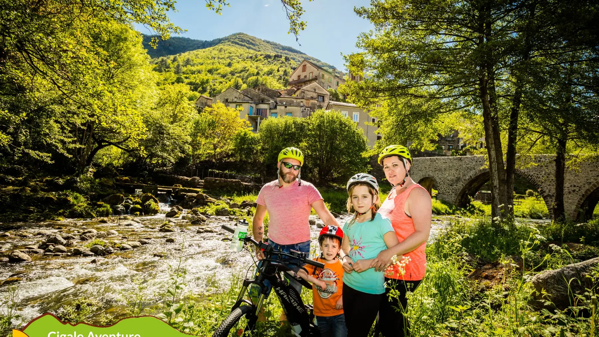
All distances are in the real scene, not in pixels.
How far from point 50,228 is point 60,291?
734 cm

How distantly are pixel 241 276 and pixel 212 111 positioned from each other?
3187 cm

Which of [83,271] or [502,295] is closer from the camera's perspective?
[502,295]

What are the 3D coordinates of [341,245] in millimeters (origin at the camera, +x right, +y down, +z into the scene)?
(418, 760, 2750)

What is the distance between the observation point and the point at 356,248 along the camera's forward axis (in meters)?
2.54

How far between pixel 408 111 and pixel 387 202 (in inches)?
332

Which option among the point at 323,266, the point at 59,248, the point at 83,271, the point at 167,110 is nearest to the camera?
the point at 323,266

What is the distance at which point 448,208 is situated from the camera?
2362cm

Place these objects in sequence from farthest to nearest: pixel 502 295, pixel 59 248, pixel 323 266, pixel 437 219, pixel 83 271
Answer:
pixel 437 219 > pixel 59 248 > pixel 83 271 > pixel 502 295 > pixel 323 266

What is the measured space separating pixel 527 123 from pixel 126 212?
19.4 metres

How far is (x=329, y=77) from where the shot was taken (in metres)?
70.6

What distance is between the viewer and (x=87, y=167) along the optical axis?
18312 millimetres

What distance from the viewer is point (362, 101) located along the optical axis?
10.7m

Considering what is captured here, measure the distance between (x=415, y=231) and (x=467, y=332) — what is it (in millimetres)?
1069

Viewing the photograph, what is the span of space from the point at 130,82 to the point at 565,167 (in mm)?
29161

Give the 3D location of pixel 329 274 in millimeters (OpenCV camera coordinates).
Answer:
(299, 1054, 2748)

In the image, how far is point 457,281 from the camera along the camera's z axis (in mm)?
3570

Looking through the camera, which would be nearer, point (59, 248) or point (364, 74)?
point (59, 248)

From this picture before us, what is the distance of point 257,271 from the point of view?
271cm

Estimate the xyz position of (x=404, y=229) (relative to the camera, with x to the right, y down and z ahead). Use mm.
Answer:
(969, 559, 2555)

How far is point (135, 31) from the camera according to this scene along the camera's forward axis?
21328mm

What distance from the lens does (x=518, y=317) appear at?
2506 mm
